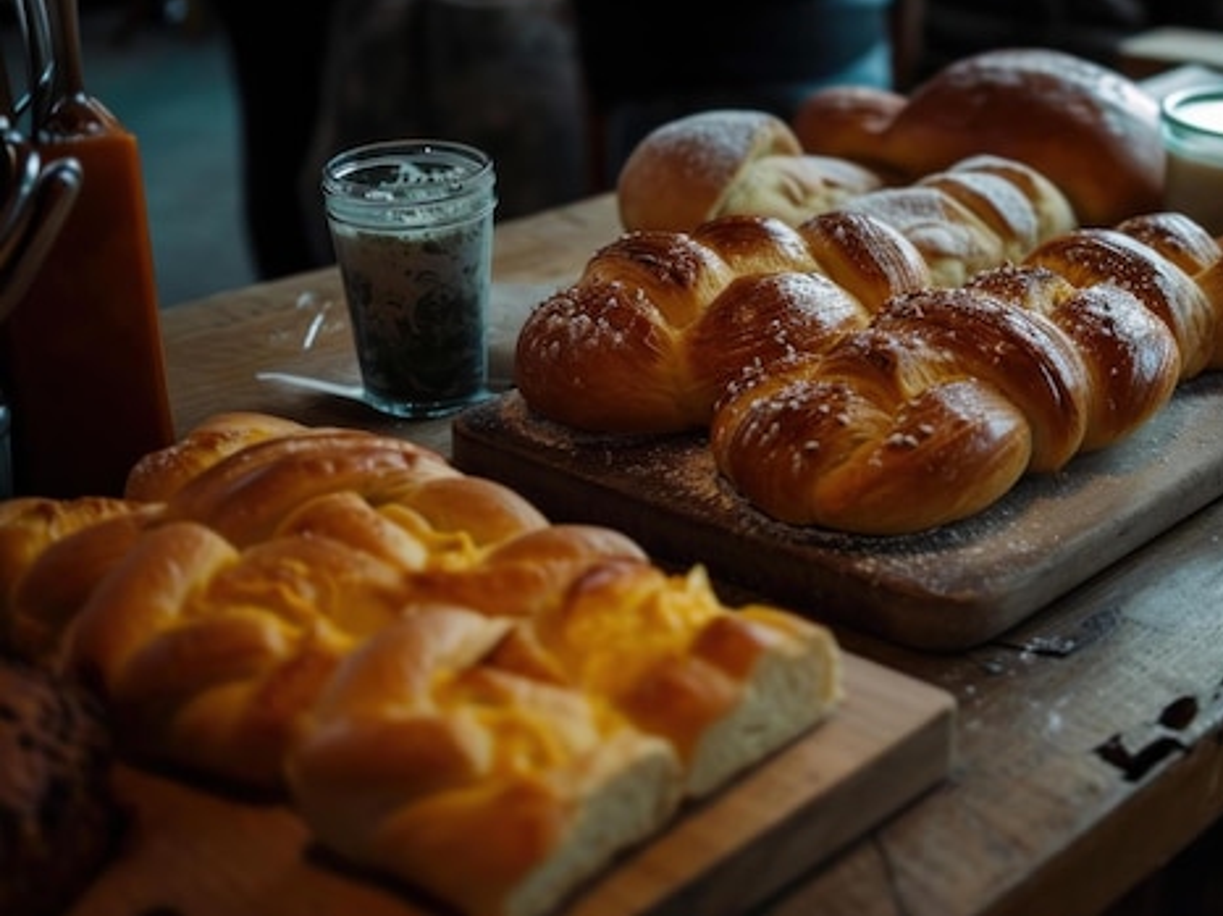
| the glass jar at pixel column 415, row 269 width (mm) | 70 |
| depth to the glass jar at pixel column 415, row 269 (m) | 1.24 |
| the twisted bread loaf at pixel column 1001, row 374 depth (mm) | 1145 |
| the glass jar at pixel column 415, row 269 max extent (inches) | 5 |
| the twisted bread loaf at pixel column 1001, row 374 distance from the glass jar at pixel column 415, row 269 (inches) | 11 |
